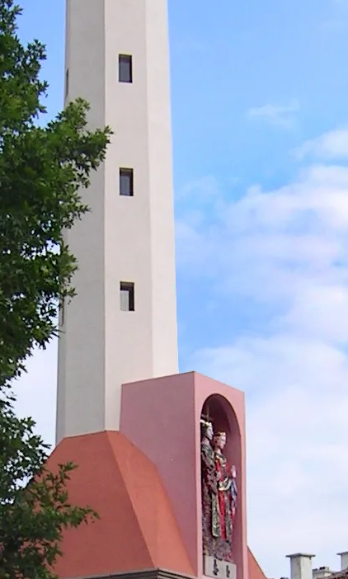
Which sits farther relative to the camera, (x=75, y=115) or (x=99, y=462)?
(x=99, y=462)

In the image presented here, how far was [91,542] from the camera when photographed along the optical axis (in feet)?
78.4

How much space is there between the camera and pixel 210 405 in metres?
25.7

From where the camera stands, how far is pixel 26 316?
58.1 ft

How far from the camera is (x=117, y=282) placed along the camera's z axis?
26033 millimetres

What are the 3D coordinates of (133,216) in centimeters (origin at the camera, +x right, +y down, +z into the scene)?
(-67, -119, 2645)

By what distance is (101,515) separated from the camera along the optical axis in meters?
23.9

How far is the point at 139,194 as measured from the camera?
87.3 ft

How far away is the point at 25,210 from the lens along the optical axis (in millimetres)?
17681

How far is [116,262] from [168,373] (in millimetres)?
1965

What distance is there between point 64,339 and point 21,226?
8.59 meters

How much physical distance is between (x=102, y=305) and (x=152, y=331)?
0.91 metres

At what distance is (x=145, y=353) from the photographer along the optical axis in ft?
84.8

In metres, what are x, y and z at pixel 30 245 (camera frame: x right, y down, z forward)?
(-1.62, -0.50, 18.22)

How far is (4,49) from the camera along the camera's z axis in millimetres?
18577

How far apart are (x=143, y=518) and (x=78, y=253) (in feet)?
15.8

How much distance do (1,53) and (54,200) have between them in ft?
6.28

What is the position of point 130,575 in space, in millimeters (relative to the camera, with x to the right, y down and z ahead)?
(-620, 4101, 23152)

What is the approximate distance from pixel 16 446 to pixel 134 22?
1143 centimetres
